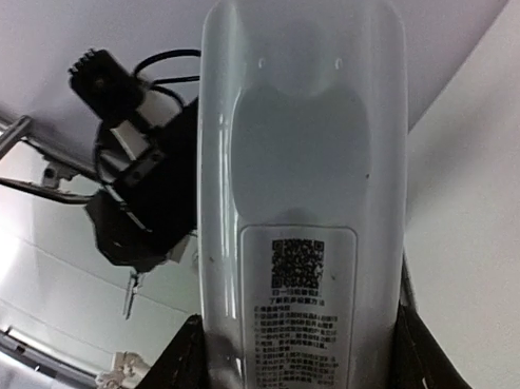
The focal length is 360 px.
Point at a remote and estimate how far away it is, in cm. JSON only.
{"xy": [300, 212], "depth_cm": 7.5}
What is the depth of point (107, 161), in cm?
31.5
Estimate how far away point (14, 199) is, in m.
1.28
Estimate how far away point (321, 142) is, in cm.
7.6
